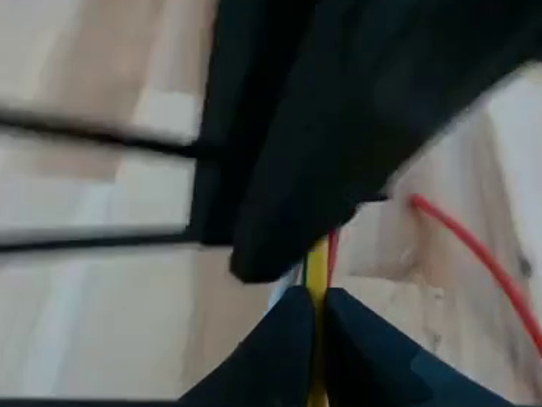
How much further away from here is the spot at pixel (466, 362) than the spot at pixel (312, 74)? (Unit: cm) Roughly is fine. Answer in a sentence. It's 10 cm deeper.
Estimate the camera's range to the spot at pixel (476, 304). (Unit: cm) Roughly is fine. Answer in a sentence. The depth is 18 cm.
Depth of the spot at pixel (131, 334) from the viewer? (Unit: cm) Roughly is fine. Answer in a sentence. The depth is 16 cm.
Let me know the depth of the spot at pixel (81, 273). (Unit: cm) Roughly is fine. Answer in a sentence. It's roughly 16 cm from the lens.
